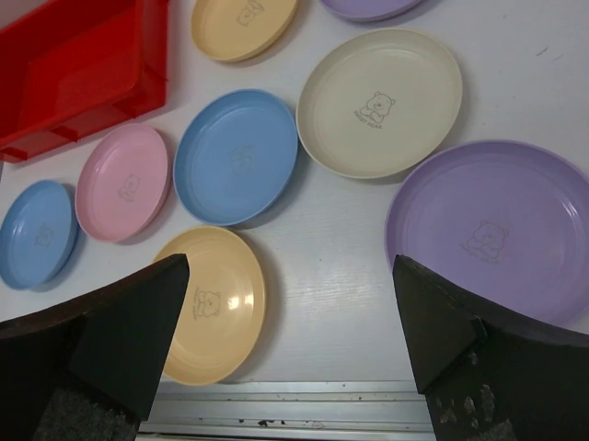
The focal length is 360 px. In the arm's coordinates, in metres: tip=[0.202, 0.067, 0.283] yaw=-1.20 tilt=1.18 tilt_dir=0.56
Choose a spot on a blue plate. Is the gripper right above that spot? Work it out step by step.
Blue plate: at (236, 155)
Going straight down, the gripper lands at: (401, 296)
Error right in the picture ≈ -0.216 m
Error up in the picture ≈ 0.200 m
Picture right, in the arm's axes = (cos(yaw), sin(yaw)) = (cos(-1.20), sin(-1.20)) = (0.362, -0.932)
Picture up, in the arm's axes = (-sin(yaw), cos(yaw)) = (0.932, 0.362)
Move = error right * picture right + error up * picture up = -0.216 * (0.362, -0.932) + 0.200 * (0.932, 0.362) = (0.108, 0.274) m
Goal = tip + move = (0.202, 0.067) + (0.108, 0.274) = (0.310, 0.341) m
Length of the move = sqrt(0.108^2 + 0.274^2) = 0.295 m
Lined up (within 0.02 m)? 0.295 >= 0.02, so no
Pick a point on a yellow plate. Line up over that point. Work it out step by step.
Yellow plate: at (224, 308)
Going straight down, the gripper lands at: (401, 296)
Error right in the picture ≈ -0.223 m
Error up in the picture ≈ -0.012 m
Picture right, in the arm's axes = (cos(yaw), sin(yaw)) = (cos(-1.20), sin(-1.20)) = (0.362, -0.932)
Picture up, in the arm's axes = (-sin(yaw), cos(yaw)) = (0.932, 0.362)
Move = error right * picture right + error up * picture up = -0.223 * (0.362, -0.932) + (-0.012) * (0.932, 0.362) = (-0.092, 0.203) m
Goal = tip + move = (0.202, 0.067) + (-0.092, 0.203) = (0.110, 0.270) m
Length of the move = sqrt((-0.092)^2 + 0.203^2) = 0.223 m
Lined up to begin with (within 0.02 m)? 0.223 >= 0.02, so no
